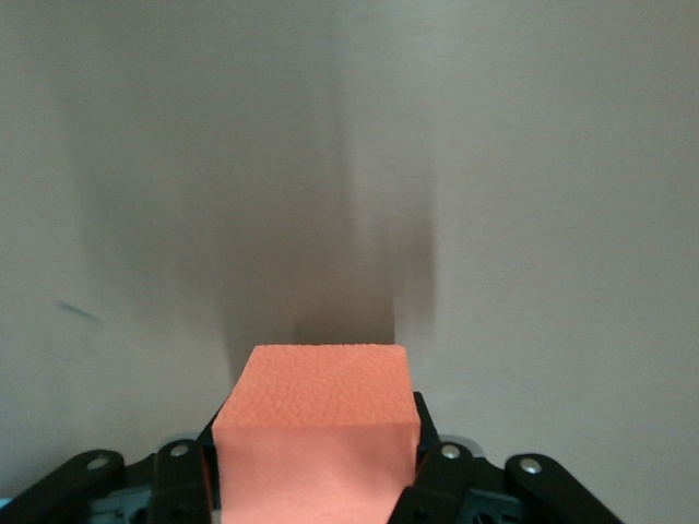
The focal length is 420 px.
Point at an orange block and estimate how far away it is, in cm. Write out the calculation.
Pixel: (317, 428)
Opposite edges: (213, 434), (418, 434)
Apparent size = 418 - 213 = 205 px
True size ≈ 5.6 cm
Distance from the camera = focal length * true size / apparent size = 420 * 5.6 / 205 = 11.5 cm
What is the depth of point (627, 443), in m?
0.190
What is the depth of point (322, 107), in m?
0.168
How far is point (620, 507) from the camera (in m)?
0.194
